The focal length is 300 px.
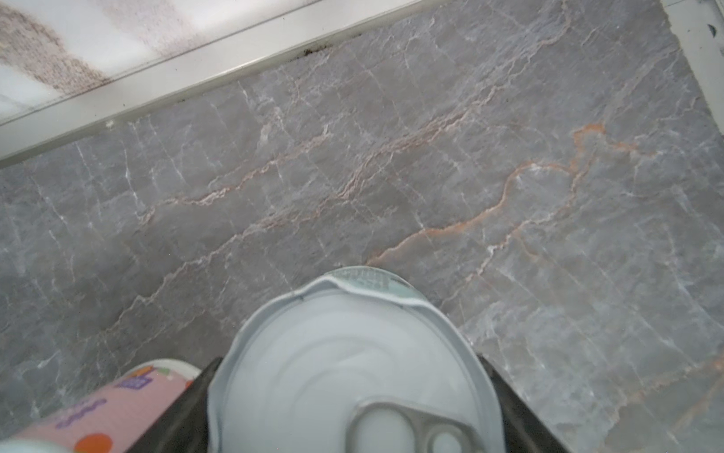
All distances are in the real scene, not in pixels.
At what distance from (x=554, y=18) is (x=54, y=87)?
0.29 meters

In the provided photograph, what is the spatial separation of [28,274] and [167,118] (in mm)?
110

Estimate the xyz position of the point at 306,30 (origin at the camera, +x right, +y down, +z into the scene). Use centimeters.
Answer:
(-3.2, -10.6, 16.5)

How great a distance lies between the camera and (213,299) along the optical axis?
149 mm

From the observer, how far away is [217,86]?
0.17 m

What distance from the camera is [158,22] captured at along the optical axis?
15.8 centimetres

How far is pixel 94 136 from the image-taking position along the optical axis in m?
0.16

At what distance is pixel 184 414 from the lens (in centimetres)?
7.2

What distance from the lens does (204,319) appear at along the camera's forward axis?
0.15 meters

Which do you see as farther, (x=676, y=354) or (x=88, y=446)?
(x=676, y=354)

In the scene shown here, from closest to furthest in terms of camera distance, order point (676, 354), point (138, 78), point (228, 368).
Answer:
point (228, 368) < point (676, 354) < point (138, 78)

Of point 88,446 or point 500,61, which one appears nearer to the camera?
point 88,446

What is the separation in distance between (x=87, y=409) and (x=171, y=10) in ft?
0.59

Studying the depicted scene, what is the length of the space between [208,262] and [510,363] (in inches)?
5.77

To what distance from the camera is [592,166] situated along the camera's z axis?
13.8 centimetres

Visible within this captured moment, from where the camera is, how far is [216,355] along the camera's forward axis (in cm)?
14.7

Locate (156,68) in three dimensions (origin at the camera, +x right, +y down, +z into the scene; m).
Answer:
(-0.128, -0.092, 0.175)
